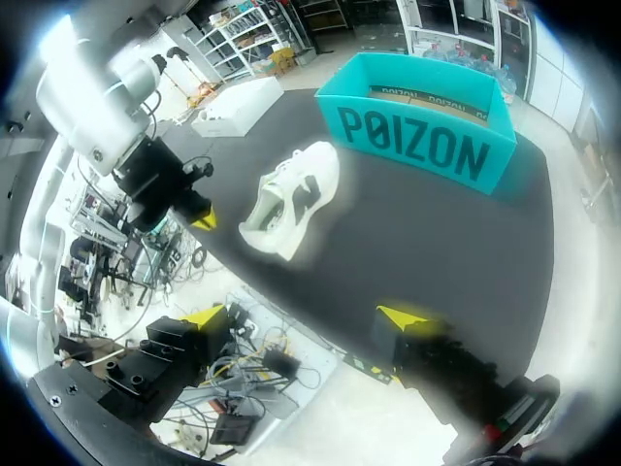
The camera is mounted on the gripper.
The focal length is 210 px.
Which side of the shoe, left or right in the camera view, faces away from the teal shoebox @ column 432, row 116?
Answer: Left.
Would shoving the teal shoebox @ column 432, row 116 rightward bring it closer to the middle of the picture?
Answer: No.
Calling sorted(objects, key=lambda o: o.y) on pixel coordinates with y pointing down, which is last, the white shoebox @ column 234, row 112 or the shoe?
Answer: The shoe.
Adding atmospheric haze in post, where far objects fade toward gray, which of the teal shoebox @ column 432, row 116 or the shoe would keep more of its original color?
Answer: The teal shoebox.
